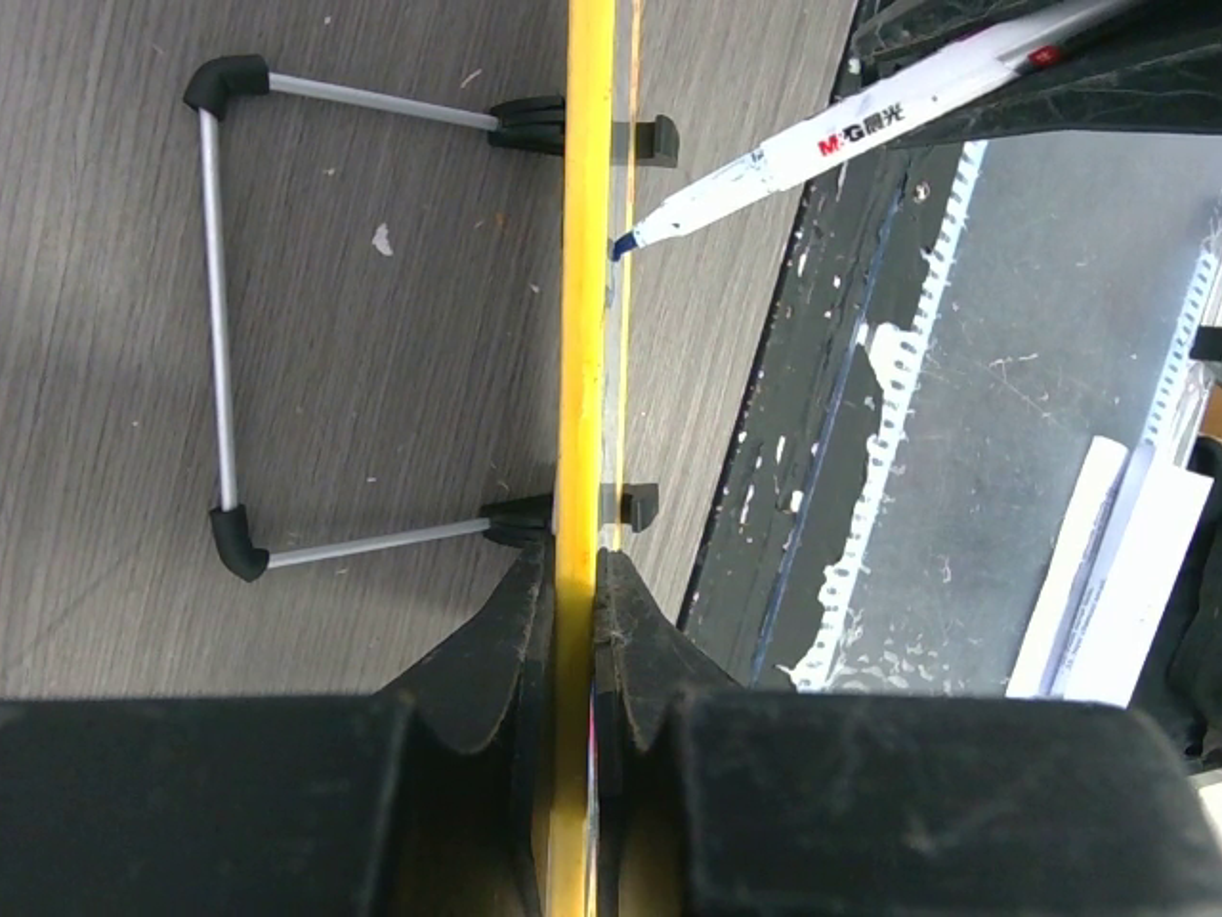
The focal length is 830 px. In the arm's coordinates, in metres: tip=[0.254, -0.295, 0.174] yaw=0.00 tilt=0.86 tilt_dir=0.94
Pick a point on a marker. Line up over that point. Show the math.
Marker: at (1012, 48)
Where the gripper would land: (306, 433)
Error right in the image ≈ 0.063 m
Error up in the image ≈ 0.087 m
Image right, in the arm's axes = (cos(yaw), sin(yaw)) = (cos(0.00), sin(0.00)) = (1.000, 0.000)
Image up, in the arm's axes = (-sin(yaw), cos(yaw)) = (0.000, 1.000)
Move = error right × image right + error up × image up = 0.063 × (1.000, 0.000) + 0.087 × (0.000, 1.000) = (0.063, 0.087) m
Target = tip + move = (0.254, -0.295) + (0.063, 0.087) = (0.317, -0.208) m
Distance to move = √(0.063² + 0.087²) = 0.107 m
Lined up to begin with (within 0.02 m)? 0.107 ≥ 0.02, so no
